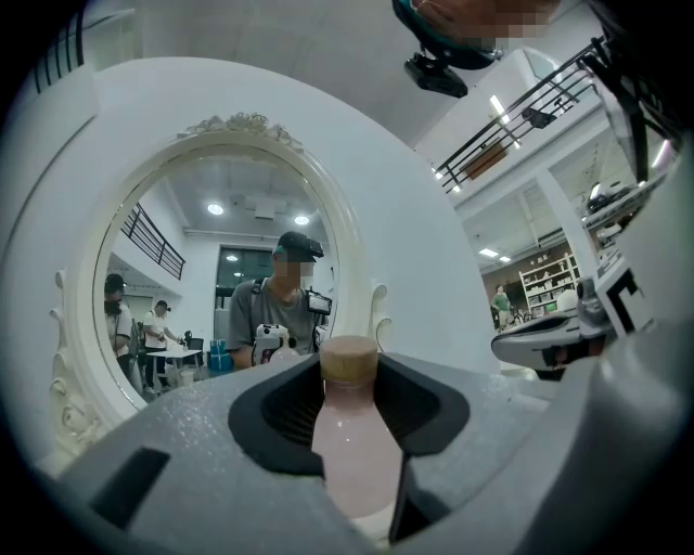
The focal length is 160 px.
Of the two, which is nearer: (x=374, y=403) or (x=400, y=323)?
(x=374, y=403)

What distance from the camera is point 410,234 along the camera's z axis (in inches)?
18.01

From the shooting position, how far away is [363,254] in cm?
30.8

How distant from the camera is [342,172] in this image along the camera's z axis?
38.8 cm

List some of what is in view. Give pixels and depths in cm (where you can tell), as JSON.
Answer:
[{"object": "round pale-pink bottle", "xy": [350, 444]}, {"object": "lid", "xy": [350, 359], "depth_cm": 8.8}]

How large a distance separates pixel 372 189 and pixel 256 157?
31.8 centimetres

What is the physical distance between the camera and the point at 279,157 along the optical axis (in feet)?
1.06

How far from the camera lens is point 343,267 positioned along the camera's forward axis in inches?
11.31

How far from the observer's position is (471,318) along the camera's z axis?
517 mm

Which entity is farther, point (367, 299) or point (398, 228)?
point (398, 228)

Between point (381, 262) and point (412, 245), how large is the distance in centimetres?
15.0

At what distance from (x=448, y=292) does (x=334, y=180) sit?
0.46 metres

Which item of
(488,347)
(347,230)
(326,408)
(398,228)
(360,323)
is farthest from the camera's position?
(488,347)

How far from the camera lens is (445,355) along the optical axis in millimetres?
383

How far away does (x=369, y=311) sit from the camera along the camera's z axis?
10.68 inches

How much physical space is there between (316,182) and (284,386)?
367mm

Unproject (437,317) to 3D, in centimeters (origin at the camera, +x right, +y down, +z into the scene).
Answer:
(24.4, 11.4, 41.0)

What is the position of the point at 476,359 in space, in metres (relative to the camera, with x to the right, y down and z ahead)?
(0.457, 0.301, 0.460)
